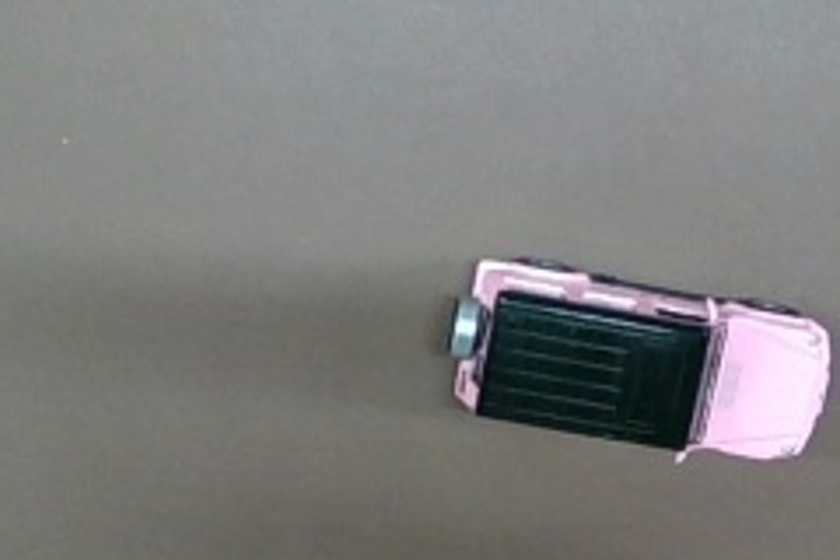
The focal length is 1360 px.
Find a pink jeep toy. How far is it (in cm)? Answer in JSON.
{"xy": [565, 348], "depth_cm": 43.2}
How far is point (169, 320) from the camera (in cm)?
47.7
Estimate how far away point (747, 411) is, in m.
0.45
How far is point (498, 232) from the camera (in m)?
0.47
